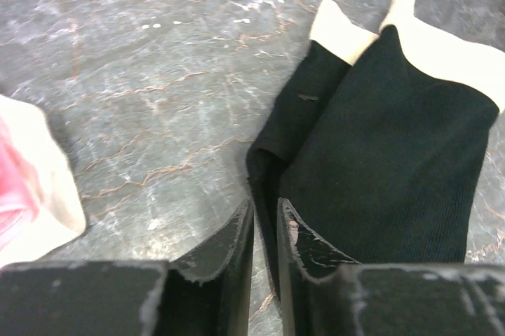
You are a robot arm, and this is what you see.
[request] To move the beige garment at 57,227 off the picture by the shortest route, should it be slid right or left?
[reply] Left.
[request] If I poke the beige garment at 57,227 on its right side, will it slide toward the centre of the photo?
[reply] No.
